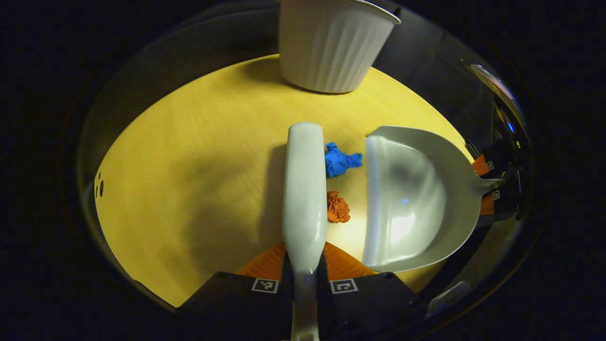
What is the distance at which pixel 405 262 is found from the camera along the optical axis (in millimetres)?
138

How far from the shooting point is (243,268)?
0.086 m

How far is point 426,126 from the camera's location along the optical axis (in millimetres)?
260

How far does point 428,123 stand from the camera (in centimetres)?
26.7

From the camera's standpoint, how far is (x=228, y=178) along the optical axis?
16.8 cm

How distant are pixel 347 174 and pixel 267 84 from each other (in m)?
0.246

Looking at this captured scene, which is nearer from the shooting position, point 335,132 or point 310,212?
point 310,212

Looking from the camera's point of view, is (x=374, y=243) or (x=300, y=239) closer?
(x=300, y=239)

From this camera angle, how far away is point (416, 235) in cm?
16.0

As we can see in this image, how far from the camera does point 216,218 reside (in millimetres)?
149

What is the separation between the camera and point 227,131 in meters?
0.192

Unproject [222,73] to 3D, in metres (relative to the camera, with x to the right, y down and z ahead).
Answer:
(-0.200, -0.280, 0.254)

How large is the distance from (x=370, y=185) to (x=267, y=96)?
232 millimetres

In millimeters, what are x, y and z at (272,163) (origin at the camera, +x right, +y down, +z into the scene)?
(-37, -14, 182)

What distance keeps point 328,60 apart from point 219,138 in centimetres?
21.4

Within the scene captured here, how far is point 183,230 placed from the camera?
135 millimetres

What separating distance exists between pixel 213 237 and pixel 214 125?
0.592 ft

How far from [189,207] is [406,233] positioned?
292 millimetres

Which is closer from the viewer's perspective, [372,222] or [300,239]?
[300,239]

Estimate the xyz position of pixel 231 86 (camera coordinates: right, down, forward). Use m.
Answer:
(-0.146, -0.200, 0.235)

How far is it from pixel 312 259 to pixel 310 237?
2.1cm
